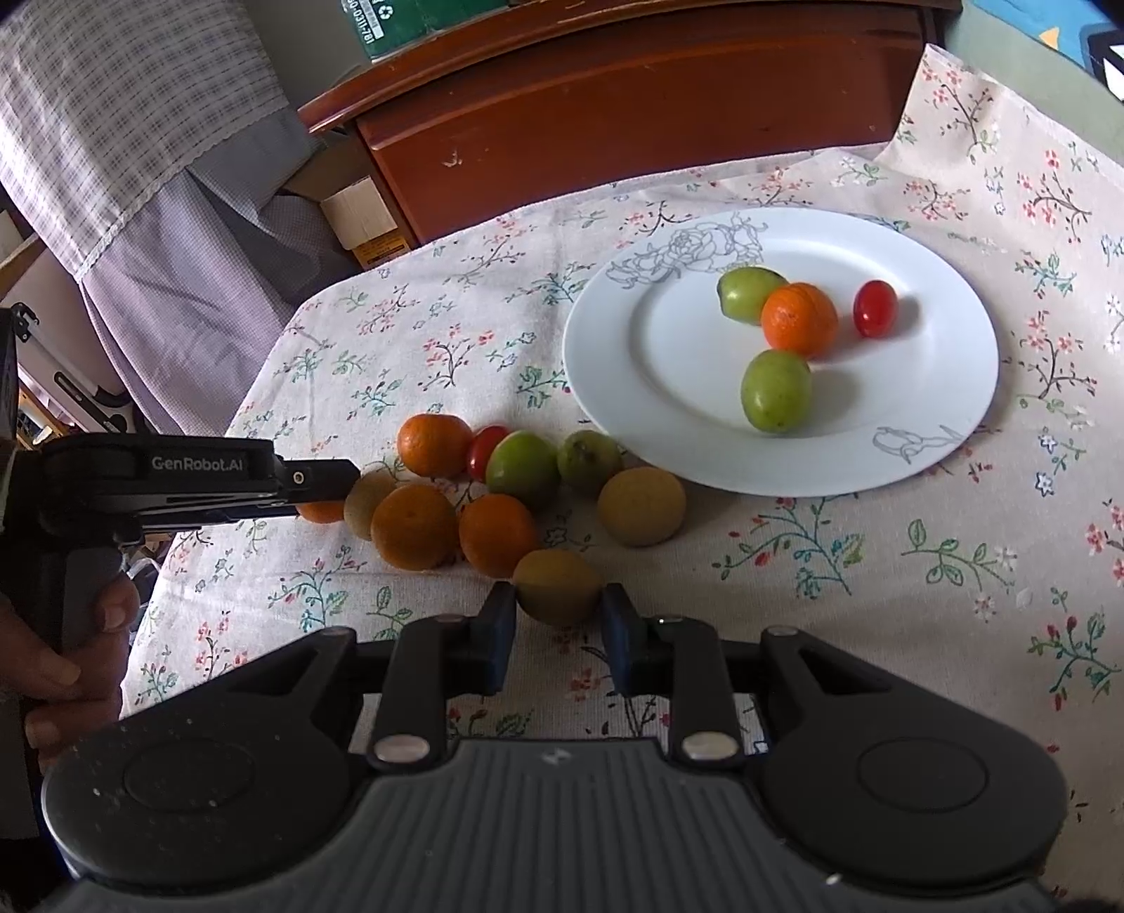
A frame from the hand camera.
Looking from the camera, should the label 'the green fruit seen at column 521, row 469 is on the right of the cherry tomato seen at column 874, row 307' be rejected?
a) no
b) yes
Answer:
b) yes
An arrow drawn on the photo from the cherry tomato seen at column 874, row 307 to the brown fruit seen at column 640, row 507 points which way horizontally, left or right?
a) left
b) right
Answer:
a) left
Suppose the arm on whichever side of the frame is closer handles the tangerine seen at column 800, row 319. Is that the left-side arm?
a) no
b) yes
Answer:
a) no
